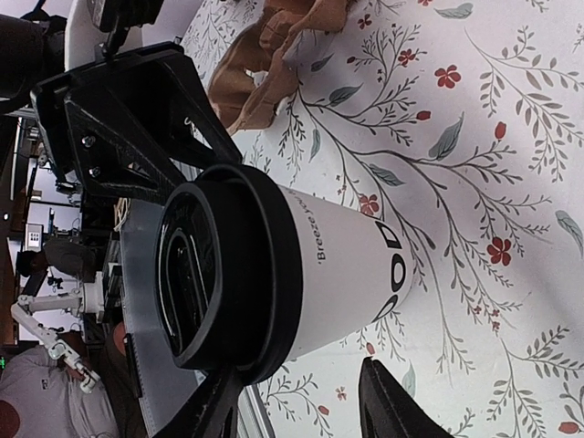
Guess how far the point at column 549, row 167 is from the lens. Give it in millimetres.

114 millimetres from the camera.

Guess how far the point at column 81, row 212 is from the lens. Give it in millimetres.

3241 millimetres from the camera.

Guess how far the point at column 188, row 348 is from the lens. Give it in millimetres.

91 millimetres from the camera.

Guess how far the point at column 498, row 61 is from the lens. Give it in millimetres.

133 millimetres from the camera.

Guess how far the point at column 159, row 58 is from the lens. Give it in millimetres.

151 millimetres from the camera.

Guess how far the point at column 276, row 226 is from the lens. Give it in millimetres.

90 millimetres from the camera.

